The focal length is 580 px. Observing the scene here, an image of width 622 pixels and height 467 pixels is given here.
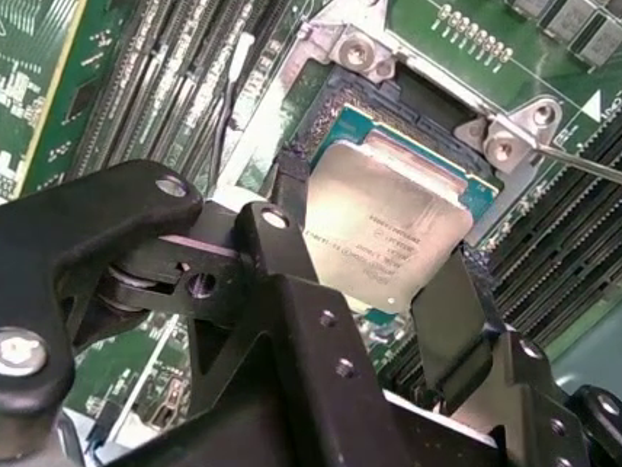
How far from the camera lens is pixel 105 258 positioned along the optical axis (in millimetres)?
88

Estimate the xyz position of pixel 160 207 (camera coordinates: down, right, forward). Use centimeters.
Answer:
(-0.4, -2.5, 9.9)

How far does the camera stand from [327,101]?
0.504ft

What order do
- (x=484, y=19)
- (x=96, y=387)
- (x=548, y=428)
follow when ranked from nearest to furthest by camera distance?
(x=548, y=428)
(x=484, y=19)
(x=96, y=387)

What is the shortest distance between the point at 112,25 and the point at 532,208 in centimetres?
12.1

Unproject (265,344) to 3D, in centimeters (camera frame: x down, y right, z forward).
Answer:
(1.7, -0.7, 8.6)

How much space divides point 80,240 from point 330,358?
0.04m

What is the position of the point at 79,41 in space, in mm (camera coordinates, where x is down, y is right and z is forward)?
(-41, -50, 127)

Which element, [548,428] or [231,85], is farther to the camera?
[231,85]

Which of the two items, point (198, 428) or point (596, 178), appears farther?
point (596, 178)

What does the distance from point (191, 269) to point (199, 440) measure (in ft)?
0.14

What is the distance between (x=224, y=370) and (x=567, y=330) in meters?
0.13

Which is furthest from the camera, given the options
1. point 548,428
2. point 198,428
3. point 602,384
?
point 602,384

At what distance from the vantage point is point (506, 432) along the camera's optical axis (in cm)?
9.1

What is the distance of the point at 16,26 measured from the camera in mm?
157

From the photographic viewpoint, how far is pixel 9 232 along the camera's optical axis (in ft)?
0.25

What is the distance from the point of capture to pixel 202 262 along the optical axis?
4.04 inches

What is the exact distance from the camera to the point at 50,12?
154 mm

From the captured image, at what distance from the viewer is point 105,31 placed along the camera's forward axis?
0.451ft

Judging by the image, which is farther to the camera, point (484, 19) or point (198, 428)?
point (484, 19)

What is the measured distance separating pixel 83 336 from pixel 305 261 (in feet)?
0.13

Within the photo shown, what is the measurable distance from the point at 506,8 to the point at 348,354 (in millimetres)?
104

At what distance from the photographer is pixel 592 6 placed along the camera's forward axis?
135 millimetres
